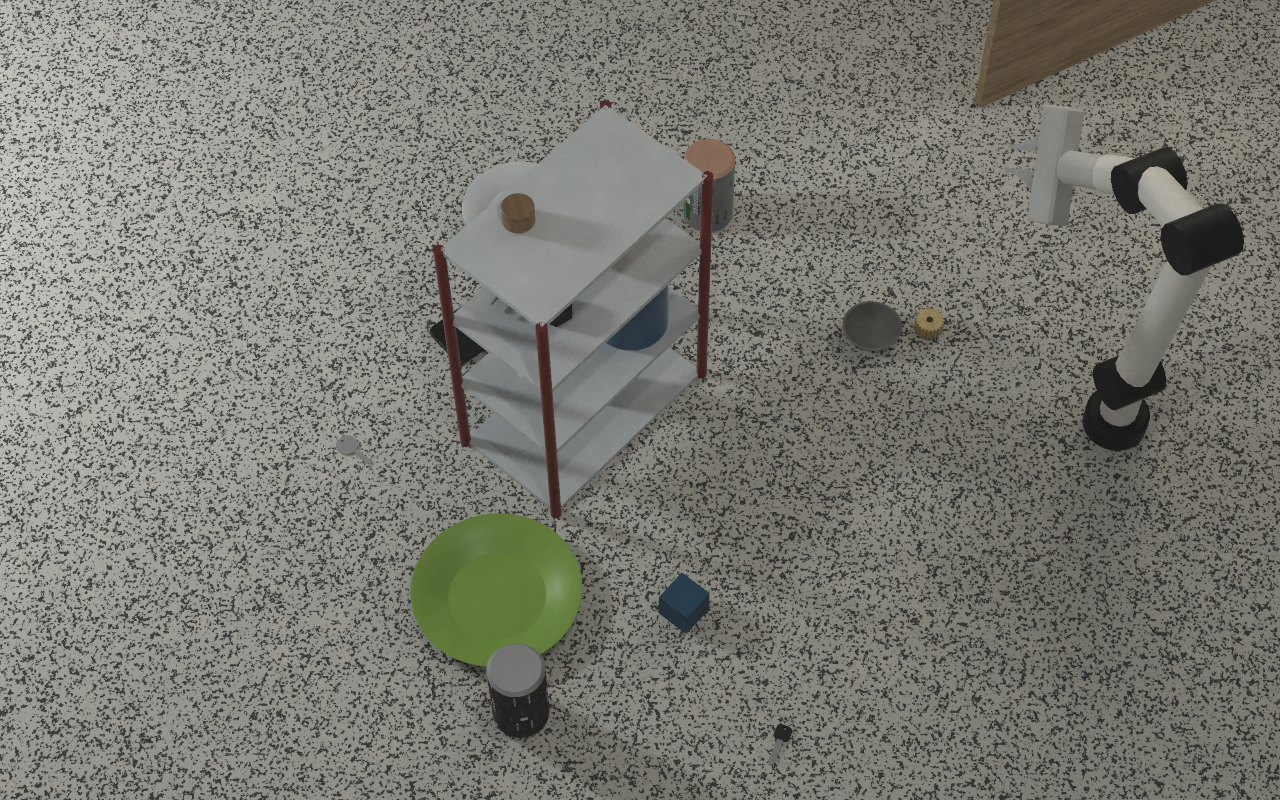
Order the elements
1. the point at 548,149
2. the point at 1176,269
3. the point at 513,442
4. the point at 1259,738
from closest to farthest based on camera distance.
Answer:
the point at 1176,269
the point at 1259,738
the point at 513,442
the point at 548,149

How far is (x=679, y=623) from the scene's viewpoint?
2.662 meters

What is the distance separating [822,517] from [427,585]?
1.598ft

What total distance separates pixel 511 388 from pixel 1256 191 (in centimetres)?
106.3

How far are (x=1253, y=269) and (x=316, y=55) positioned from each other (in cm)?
130.7

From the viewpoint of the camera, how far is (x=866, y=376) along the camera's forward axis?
2.860 m

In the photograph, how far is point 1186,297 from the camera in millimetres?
2498

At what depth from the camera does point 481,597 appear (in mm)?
2693

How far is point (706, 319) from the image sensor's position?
2749 mm

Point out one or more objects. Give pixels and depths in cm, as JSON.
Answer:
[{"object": "can", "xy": [518, 690], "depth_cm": 250.0}, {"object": "plate", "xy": [495, 587], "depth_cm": 270.0}]

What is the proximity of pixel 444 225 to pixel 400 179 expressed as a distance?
0.099 meters

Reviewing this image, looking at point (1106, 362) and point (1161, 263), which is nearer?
point (1106, 362)

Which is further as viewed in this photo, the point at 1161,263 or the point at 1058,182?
the point at 1161,263

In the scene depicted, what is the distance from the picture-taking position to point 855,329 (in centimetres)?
289.3

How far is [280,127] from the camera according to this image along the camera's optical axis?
308.0 centimetres

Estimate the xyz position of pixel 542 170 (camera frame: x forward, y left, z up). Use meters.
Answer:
(2.521, 0.109, 0.257)

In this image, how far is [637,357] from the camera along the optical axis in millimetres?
2709

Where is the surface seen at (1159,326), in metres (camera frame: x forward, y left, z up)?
(2.562, -0.591, 0.084)
